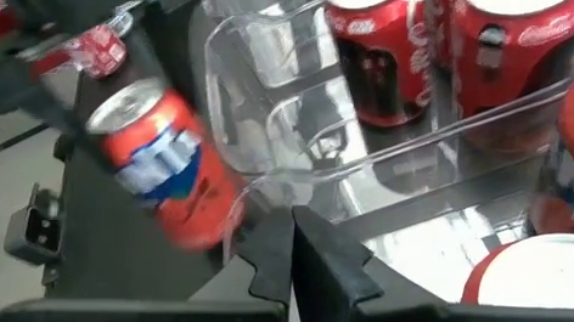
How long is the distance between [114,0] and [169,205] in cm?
15.3

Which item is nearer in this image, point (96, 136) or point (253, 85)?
point (96, 136)

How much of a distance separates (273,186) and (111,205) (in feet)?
0.79

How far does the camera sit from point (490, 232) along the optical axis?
0.28 metres

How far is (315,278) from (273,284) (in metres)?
0.02

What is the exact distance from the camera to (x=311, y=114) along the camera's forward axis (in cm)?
38.3

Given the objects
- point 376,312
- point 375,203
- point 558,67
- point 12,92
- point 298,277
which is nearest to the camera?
point 376,312

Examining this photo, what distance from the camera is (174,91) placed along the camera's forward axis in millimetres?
269

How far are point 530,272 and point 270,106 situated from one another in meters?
0.29

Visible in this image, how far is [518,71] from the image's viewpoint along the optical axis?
227 mm

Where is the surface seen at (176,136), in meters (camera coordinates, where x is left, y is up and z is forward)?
(0.072, 0.016, 0.251)

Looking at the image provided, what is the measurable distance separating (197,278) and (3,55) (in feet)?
0.72

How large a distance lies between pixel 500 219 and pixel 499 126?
7.6cm

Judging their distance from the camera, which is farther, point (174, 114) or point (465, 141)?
point (465, 141)

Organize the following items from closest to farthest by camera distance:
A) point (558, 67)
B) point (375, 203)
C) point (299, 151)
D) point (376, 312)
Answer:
point (376, 312), point (558, 67), point (375, 203), point (299, 151)

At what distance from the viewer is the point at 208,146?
0.915ft

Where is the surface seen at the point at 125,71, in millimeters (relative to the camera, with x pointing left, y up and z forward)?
(229, 128, 539)

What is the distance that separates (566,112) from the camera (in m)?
0.18

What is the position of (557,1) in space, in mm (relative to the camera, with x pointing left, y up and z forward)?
(-133, 79, 203)

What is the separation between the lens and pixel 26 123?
2.23 metres

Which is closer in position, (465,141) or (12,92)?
(12,92)

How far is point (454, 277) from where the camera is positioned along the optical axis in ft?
0.88

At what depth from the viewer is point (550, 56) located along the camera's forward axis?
0.720ft
